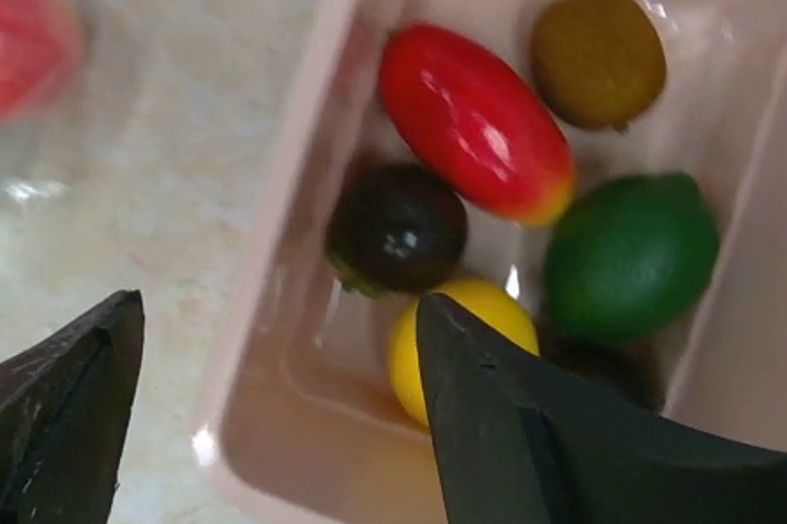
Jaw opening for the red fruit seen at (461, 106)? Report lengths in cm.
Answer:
5.7 cm
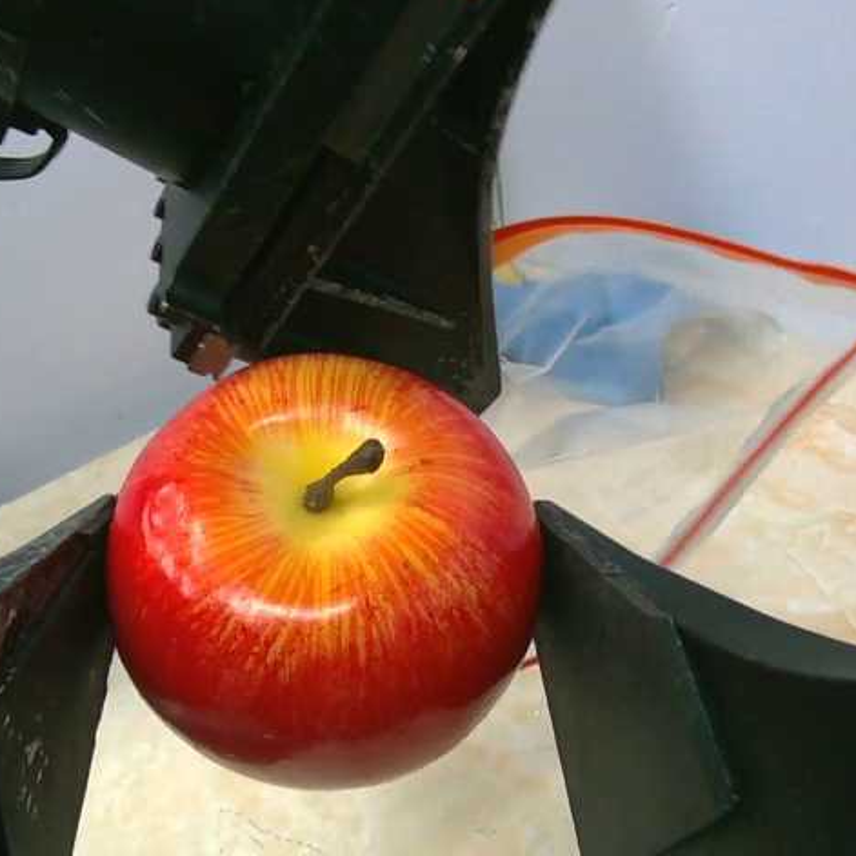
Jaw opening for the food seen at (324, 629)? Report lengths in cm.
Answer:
7.0 cm
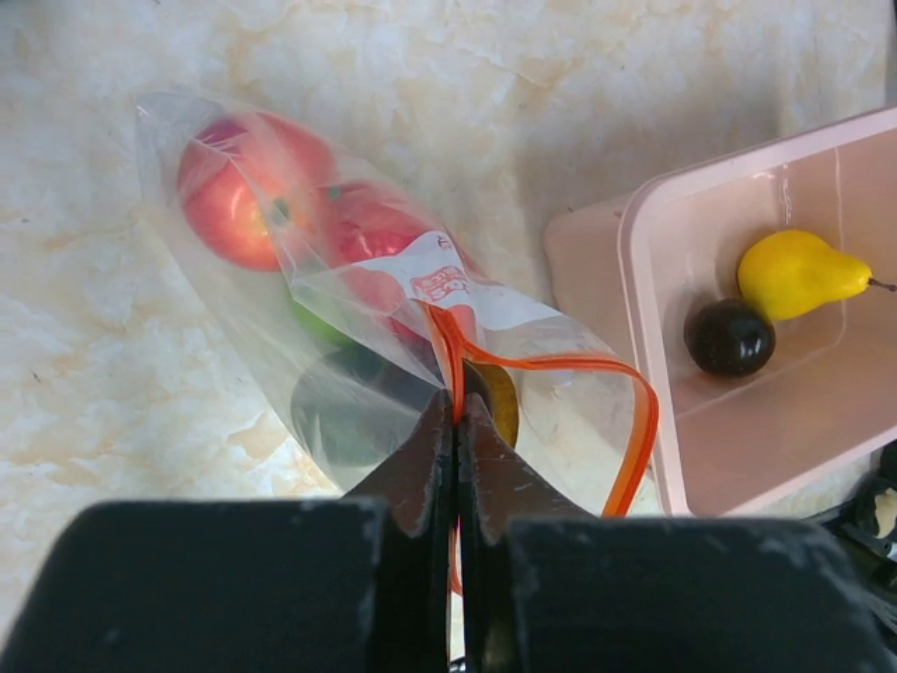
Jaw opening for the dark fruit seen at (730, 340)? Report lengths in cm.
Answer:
6.5 cm
